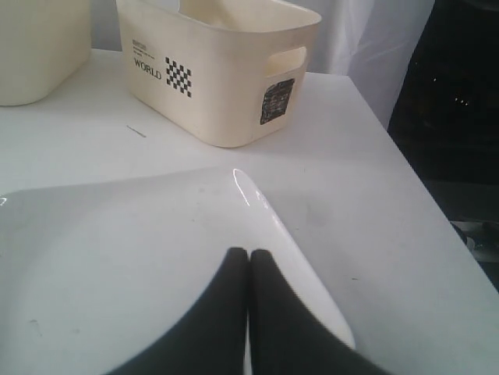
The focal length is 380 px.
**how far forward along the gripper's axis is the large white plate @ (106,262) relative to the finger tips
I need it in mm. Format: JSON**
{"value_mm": 168}

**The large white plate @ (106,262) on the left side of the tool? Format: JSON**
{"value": true}

